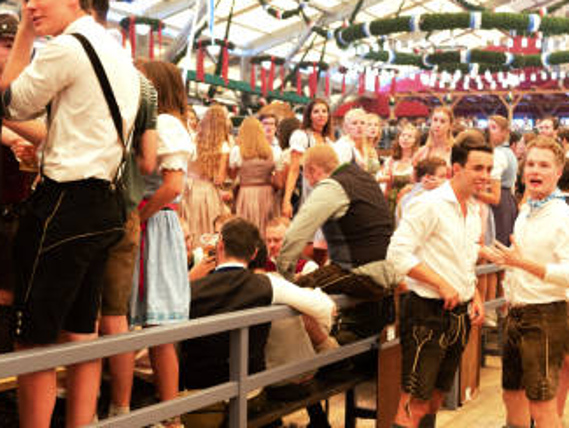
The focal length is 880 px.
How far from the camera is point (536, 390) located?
3.57 meters

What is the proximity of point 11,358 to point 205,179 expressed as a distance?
3269mm

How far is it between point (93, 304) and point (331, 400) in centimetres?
298

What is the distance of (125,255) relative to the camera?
9.47ft

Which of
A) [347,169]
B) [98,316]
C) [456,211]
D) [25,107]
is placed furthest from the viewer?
[347,169]

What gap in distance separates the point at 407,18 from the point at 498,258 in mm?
12279

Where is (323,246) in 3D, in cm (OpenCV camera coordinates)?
(24, 20, 546)

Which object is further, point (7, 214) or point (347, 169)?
point (347, 169)

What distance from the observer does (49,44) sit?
236 centimetres

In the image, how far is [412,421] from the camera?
11.2 feet

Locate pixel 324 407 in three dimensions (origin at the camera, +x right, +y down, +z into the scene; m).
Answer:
(0.21, 1.01, 4.59)

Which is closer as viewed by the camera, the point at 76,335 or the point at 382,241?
the point at 76,335

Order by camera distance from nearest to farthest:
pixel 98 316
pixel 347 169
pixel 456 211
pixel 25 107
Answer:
pixel 25 107
pixel 98 316
pixel 456 211
pixel 347 169

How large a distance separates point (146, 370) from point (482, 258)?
2.66m

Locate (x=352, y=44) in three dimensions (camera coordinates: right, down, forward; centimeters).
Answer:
(141, -347, 1804)

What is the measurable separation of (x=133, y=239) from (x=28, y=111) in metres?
0.65

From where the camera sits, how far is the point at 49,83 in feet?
7.84

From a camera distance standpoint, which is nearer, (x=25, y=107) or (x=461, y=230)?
(x=25, y=107)

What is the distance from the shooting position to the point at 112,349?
2.49 metres

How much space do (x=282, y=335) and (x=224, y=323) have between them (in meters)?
0.88

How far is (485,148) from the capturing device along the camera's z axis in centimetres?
345

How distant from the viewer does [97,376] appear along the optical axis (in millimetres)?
2685

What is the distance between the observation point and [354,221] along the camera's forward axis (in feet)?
13.8
